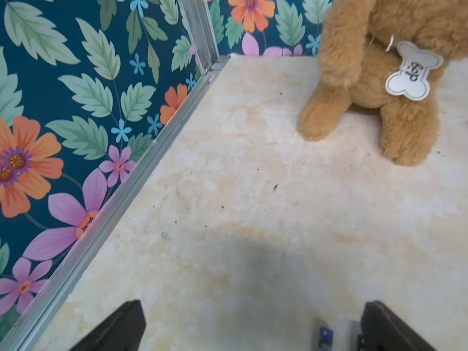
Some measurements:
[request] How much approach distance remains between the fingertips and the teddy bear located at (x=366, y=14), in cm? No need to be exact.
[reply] The forward offset of the teddy bear located at (x=366, y=14) from the gripper's fingertips along the gripper's axis is 16cm.
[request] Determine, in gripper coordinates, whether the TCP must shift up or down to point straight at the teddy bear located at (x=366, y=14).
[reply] To aim directly at the teddy bear located at (x=366, y=14), the end effector must shift, in its own frame, up.
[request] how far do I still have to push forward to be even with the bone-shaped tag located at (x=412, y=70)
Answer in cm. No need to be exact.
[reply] Only counting the approach direction, the bone-shaped tag located at (x=412, y=70) is forward of the fingertip plane by 17cm.
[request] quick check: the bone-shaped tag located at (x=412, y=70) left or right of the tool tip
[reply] Horizontally, the bone-shaped tag located at (x=412, y=70) is offset from the gripper to the right.
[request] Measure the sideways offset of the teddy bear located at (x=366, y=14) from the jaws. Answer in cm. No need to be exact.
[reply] Measured left/right from the fingertips, the teddy bear located at (x=366, y=14) sits 9cm right.
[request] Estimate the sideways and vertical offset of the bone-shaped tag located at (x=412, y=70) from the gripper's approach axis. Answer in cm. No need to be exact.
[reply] To line the gripper up with the bone-shaped tag located at (x=412, y=70) in its own frame, it should move 14cm right and 8cm up.
